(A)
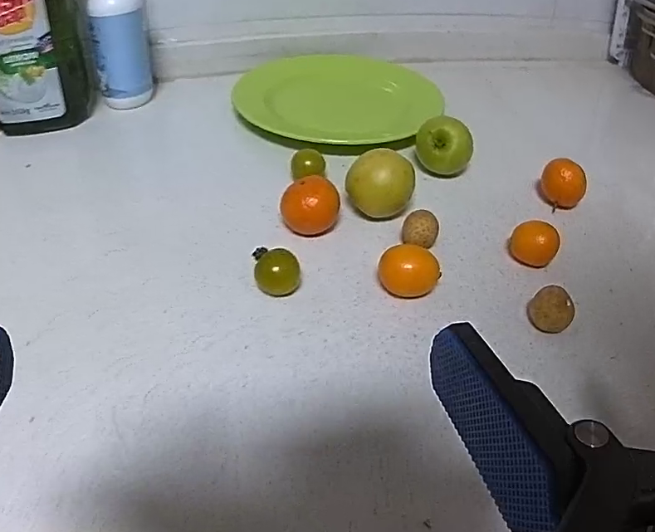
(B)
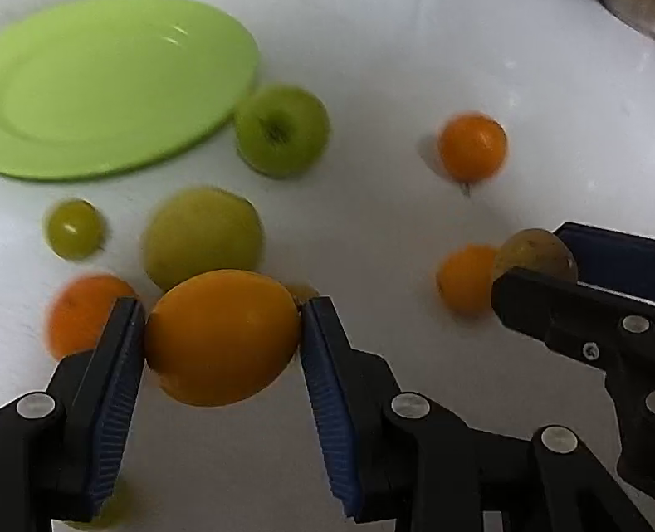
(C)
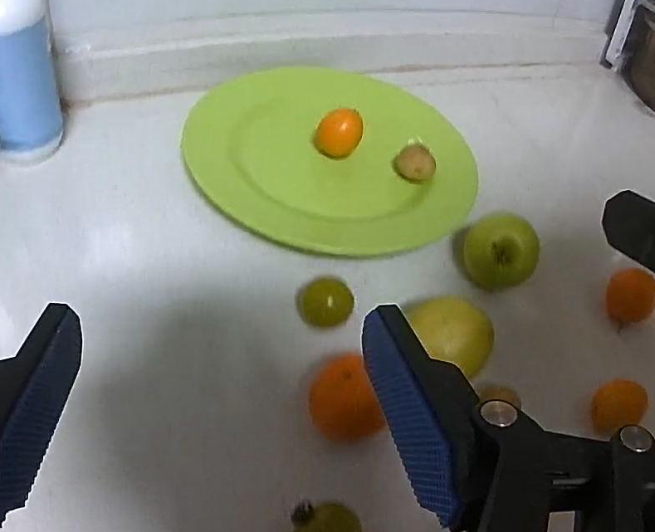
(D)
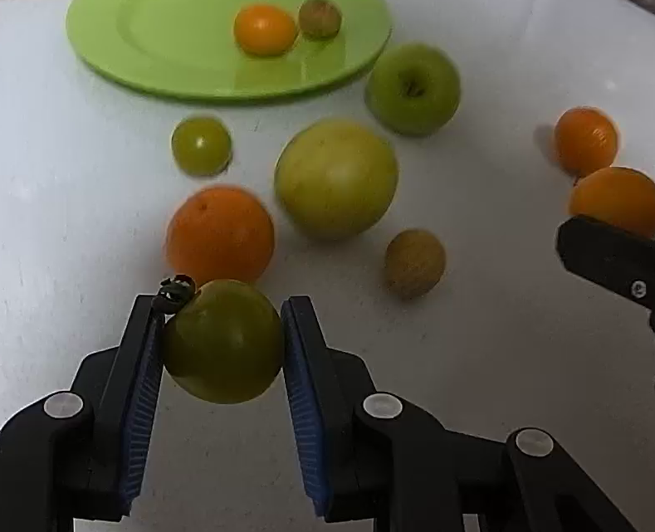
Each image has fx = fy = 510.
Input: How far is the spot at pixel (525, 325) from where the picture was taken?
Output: It's roughly 213 mm from the lens.
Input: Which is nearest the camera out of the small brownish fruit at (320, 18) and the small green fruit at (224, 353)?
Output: the small green fruit
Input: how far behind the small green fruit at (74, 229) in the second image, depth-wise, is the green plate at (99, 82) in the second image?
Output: That's about 91 mm.
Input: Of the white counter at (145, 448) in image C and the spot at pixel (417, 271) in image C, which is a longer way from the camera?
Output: The spot at pixel (417, 271) in image C sits farther back.
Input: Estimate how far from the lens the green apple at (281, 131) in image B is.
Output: Maybe 244 mm.
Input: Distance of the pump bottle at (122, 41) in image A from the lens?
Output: About 446 mm.
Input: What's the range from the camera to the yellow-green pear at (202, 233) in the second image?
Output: 189 mm, roughly.
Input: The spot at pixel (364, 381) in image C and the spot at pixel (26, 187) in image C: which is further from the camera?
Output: The more distant is the spot at pixel (26, 187) in image C.
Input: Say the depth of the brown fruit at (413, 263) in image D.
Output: Around 197 mm.
